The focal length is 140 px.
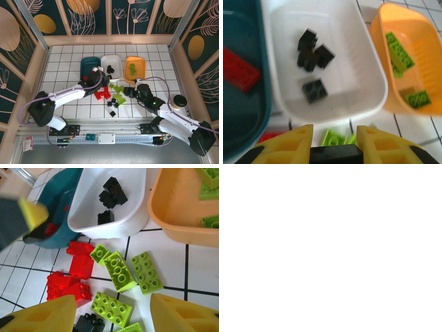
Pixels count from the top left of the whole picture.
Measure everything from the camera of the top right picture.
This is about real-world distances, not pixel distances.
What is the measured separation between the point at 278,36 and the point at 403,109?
24.8cm

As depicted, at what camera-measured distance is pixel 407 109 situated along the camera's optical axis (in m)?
0.205

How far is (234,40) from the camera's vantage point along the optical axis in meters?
0.218

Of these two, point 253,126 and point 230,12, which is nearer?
point 253,126

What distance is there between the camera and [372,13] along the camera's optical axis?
36.9 centimetres

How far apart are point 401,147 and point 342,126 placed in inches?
6.71

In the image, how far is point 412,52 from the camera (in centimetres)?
35.4

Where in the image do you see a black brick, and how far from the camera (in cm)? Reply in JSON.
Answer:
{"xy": [335, 155], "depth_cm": 7.5}

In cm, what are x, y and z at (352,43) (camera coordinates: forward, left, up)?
(27.1, -4.1, 8.0)

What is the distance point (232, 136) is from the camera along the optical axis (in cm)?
17.3

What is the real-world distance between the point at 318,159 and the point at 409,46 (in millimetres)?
385

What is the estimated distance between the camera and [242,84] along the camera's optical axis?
0.597 feet

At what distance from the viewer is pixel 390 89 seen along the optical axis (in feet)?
0.704

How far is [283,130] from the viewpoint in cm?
19.7

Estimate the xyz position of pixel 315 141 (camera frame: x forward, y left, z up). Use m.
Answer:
(0.203, 0.024, -0.088)

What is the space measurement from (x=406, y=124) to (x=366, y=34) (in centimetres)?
19.5

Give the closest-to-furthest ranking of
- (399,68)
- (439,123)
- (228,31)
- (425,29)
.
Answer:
(228,31), (399,68), (439,123), (425,29)

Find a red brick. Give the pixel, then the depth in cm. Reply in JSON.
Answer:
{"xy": [239, 73], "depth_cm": 18.5}

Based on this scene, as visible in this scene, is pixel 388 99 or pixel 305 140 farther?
pixel 388 99
